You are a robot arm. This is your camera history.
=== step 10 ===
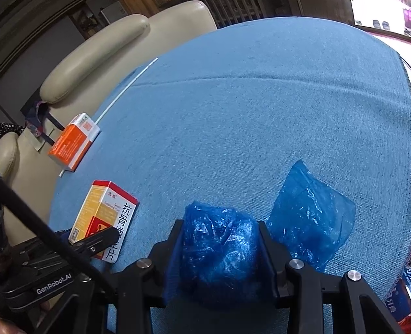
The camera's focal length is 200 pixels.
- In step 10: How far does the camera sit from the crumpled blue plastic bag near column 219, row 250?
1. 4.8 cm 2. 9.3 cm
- 2
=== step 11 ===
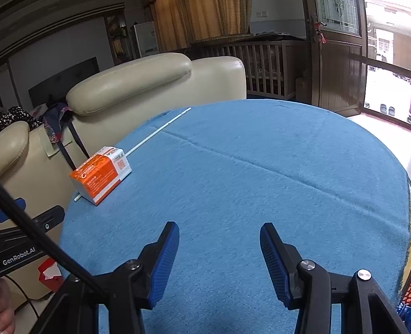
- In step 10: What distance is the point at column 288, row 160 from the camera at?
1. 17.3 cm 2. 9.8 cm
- 1
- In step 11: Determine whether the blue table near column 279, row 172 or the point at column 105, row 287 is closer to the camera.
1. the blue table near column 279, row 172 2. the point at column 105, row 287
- 2
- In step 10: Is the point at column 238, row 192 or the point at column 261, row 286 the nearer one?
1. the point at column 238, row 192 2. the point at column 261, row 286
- 2
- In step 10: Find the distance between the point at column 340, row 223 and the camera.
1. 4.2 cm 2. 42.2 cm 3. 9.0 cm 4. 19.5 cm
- 3
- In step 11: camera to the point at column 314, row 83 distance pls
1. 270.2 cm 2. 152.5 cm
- 2
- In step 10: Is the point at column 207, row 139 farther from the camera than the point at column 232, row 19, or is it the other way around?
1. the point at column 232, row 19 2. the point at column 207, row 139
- 1
